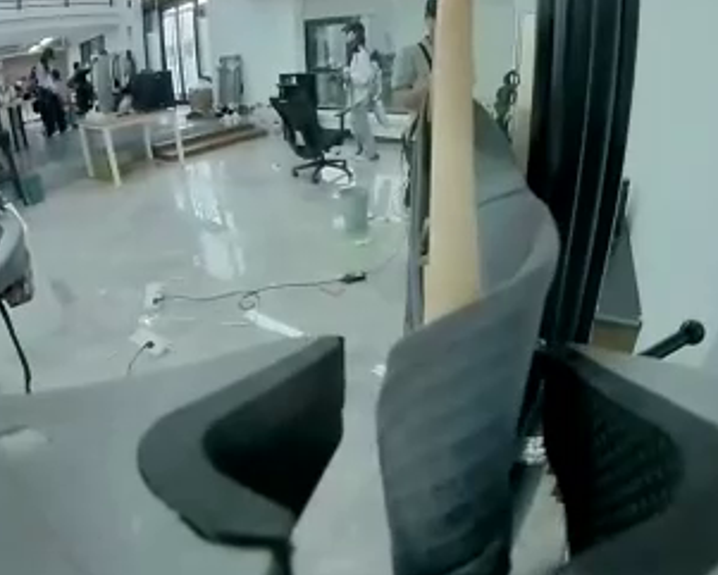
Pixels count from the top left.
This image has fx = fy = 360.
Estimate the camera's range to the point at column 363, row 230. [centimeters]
268 cm

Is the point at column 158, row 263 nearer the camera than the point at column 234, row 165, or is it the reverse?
the point at column 158, row 263

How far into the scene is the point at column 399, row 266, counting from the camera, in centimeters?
226 cm

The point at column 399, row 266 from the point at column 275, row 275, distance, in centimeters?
76 cm

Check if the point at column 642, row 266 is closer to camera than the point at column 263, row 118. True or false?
true

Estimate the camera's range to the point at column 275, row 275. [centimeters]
229 cm

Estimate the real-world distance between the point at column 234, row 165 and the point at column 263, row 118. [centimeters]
151 cm

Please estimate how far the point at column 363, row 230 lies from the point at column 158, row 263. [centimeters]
144 cm

